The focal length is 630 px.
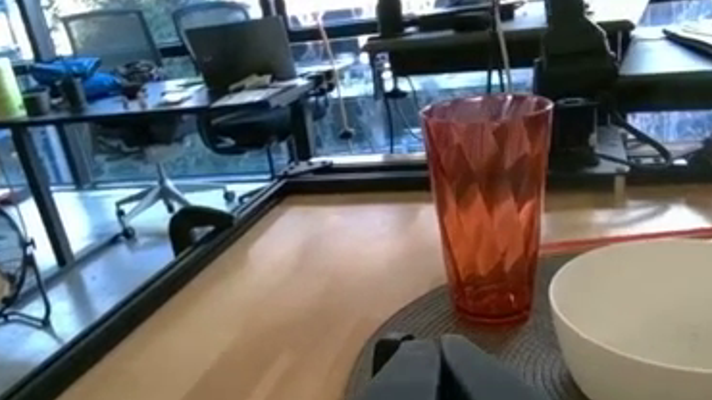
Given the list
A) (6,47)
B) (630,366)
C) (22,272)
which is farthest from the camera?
(6,47)

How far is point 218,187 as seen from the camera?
122.96 inches

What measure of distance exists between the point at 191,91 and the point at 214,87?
13.5cm

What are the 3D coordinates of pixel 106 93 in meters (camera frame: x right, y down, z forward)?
(-0.906, -0.383, 2.327)

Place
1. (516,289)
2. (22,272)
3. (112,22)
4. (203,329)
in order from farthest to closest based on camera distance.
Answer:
(112,22) → (22,272) → (203,329) → (516,289)

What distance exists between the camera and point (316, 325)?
49.5cm

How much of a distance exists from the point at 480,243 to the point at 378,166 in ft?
1.39

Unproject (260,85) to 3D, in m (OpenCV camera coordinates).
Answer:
(-0.315, -0.374, 2.116)

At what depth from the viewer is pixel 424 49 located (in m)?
1.10

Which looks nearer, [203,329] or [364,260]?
[203,329]

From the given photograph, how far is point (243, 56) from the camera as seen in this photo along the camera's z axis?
2.12 m

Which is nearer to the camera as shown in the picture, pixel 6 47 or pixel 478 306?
pixel 478 306

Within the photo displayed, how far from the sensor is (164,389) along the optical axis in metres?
0.44

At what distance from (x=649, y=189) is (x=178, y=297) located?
52.0 centimetres

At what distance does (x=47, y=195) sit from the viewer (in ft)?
8.46

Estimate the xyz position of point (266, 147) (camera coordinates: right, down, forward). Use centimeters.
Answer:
(-34.5, -19.9, 245.2)

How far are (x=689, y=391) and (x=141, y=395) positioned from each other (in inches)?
13.76

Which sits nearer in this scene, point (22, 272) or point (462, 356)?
point (462, 356)

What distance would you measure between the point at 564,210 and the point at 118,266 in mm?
2274

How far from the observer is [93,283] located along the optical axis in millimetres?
2437

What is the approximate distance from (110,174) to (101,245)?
2.641ft

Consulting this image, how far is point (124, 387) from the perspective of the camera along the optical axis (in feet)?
1.46

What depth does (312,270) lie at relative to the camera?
60.0 centimetres
